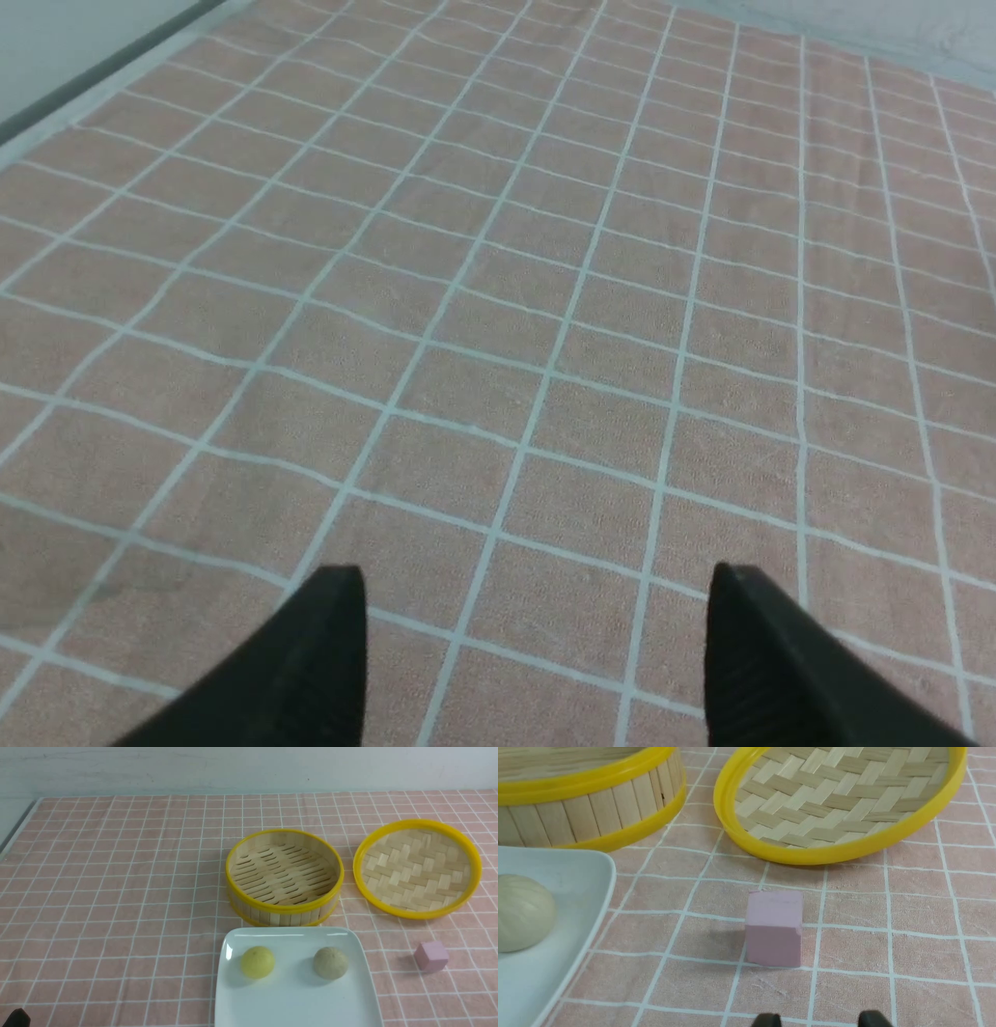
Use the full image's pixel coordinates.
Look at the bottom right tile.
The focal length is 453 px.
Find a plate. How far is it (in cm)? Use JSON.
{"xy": [586, 891], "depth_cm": 32.6}
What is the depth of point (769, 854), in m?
0.36
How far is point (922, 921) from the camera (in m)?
0.32
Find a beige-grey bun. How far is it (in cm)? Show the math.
Pixel: (510, 912)
Edges: (513, 874), (513, 951)
Span in the image = 951 − 874 = 77 px
True span ≈ 4.8 cm
Depth = focal length × true span ÷ span in the image = 453 × 4.8 ÷ 77 = 28.2 cm
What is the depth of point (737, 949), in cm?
30.0
